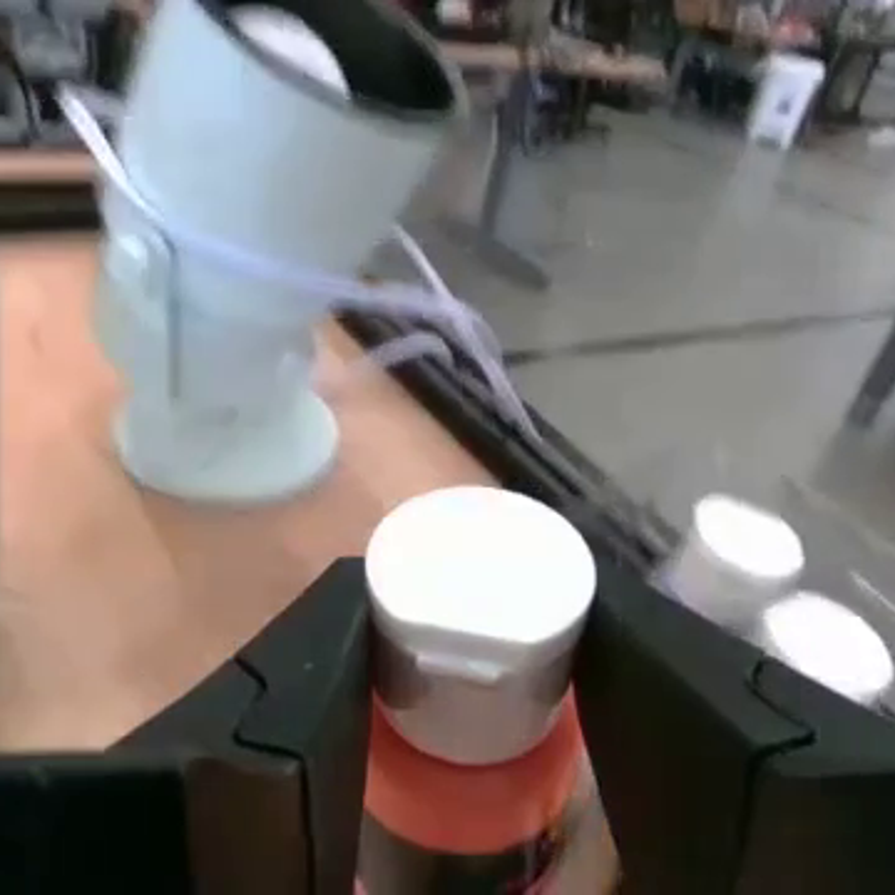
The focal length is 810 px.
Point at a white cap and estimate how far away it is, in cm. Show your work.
Pixel: (478, 558)
Opposite edges: (481, 488), (481, 761)
Size in pixels = 761 - 488 = 273 px
Physical size ≈ 3.2 cm
Distance from the camera = focal length × physical size / size in pixels = 810 × 3.2 / 273 = 9.5 cm
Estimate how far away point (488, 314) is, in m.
2.641
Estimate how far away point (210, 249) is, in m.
0.270
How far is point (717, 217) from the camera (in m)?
3.997
